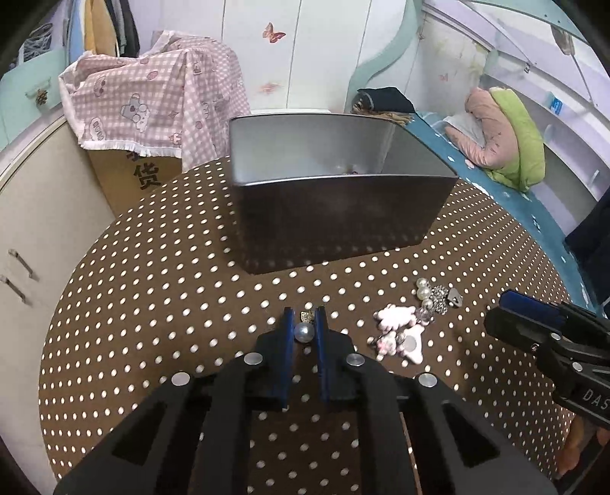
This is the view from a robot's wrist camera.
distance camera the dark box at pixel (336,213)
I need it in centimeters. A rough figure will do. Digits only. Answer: 12
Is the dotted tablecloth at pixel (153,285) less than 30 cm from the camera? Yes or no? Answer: Yes
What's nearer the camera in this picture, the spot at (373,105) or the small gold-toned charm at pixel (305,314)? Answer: small gold-toned charm at pixel (305,314)
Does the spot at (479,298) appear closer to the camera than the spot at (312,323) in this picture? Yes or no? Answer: No
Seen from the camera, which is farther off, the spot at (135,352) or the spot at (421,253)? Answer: spot at (421,253)
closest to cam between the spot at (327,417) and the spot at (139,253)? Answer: spot at (327,417)
